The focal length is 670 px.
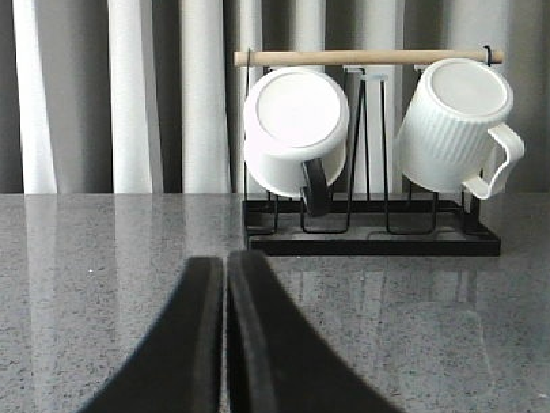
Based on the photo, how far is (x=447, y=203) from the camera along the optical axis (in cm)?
70.3

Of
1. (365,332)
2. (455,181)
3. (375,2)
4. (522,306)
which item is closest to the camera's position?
(365,332)

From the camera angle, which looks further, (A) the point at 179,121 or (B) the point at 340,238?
(A) the point at 179,121

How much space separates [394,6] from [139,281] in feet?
1.415

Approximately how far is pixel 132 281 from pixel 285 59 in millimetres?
242

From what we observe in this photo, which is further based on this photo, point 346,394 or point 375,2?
point 375,2

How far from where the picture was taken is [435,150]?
1.910 feet

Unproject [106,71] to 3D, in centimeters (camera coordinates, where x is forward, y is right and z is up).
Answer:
(79.0, -20.4, 16.3)

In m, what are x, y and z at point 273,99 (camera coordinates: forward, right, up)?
(0.542, -0.001, 0.087)

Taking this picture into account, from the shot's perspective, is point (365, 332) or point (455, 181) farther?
point (455, 181)

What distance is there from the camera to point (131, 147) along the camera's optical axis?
2.538ft

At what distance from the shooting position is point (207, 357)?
0.271 ft

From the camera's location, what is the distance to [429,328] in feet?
1.566

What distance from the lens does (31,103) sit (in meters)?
0.747

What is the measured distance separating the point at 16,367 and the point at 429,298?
295 millimetres

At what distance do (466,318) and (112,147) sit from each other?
0.485 metres

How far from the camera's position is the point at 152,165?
0.782 metres

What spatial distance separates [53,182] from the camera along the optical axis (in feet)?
2.528

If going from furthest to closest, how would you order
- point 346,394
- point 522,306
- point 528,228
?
point 528,228 > point 522,306 > point 346,394

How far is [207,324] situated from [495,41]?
749 mm

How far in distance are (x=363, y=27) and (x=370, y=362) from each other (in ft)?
1.483

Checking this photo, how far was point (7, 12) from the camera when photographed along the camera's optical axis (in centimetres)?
76.1

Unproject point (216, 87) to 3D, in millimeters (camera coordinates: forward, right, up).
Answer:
(758, -67, 136)
